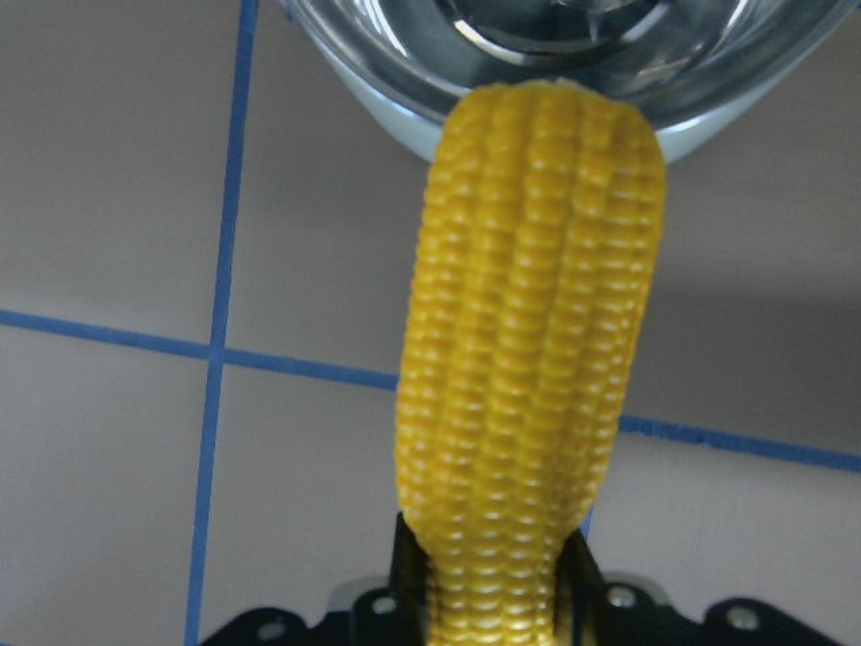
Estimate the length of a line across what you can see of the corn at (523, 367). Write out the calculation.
Physical size ≈ 4.6 cm
Edges: (403, 350), (626, 382)
Size in the image = √((626 − 403)² + (382 − 350)²) = 225 px
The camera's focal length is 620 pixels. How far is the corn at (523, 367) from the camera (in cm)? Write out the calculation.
Depth = focal length × physical size ÷ size in the image = 620 × 4.6 ÷ 225 = 12.7 cm
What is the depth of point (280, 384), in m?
0.388
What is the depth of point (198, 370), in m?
0.395
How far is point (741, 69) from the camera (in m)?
0.213
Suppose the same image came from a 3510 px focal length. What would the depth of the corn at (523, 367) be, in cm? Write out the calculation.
Depth = focal length × physical size ÷ size in the image = 3510 × 4.6 ÷ 225 = 71.8 cm
